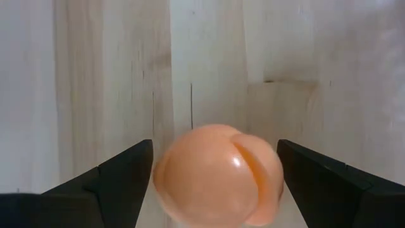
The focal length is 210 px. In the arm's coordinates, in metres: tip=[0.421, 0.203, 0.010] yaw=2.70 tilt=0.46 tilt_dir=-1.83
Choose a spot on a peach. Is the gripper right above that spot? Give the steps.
Peach: pixel (218, 175)
Where the gripper would land: (222, 147)
Error right in the image ≈ -0.002 m
Error up in the image ≈ -0.009 m
Image right, in the arm's axes = (cos(yaw), sin(yaw)) = (cos(2.70), sin(2.70)) = (-0.904, 0.427)
Image up, in the arm's axes = (-sin(yaw), cos(yaw)) = (-0.427, -0.904)
Move = error right × image right + error up × image up = -0.002 × (-0.904, 0.427) + (-0.009) × (-0.427, -0.904) = (0.006, 0.007) m
Goal = tip + move = (0.421, 0.203) + (0.006, 0.007) = (0.427, 0.210) m
Distance to move = √(0.006² + 0.007²) = 0.009 m
Lined up (within 0.02 m)? 0.009 < 0.02, so yes
